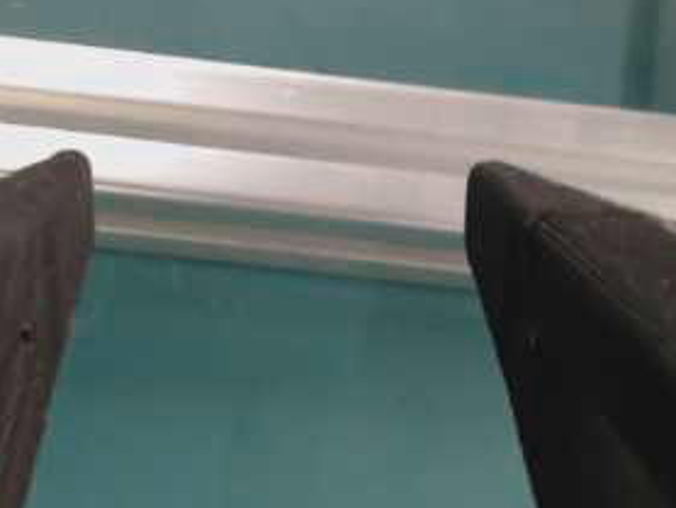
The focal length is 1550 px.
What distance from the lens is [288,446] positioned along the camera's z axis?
11.65 inches

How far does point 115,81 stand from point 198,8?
48 millimetres

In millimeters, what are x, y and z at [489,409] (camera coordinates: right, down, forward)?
(29, 30, 304)

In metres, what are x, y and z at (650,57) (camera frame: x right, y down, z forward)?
(0.068, -0.043, 0.337)

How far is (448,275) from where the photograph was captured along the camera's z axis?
30.5 cm

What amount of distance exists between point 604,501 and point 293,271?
7.09 inches

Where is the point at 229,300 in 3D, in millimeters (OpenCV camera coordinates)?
(-21, 9, 305)

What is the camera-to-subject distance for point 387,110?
0.293 meters

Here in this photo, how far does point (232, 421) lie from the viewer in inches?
11.67

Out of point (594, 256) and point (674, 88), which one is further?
point (674, 88)

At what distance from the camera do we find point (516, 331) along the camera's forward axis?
14.9 cm

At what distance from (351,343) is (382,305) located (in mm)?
10

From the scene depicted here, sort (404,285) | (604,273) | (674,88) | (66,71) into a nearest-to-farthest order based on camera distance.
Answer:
1. (604,273)
2. (66,71)
3. (404,285)
4. (674,88)

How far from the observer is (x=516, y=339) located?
0.149 m

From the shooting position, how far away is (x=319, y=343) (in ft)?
0.998

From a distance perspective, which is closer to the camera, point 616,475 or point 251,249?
point 616,475

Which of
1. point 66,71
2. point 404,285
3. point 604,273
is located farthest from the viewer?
point 404,285

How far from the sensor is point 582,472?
5.26 inches

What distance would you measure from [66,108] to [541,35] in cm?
10.9

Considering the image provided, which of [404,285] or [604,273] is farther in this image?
[404,285]

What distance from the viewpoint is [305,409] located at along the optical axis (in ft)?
0.981

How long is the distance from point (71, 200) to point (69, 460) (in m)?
0.150

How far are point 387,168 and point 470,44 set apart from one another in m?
0.057
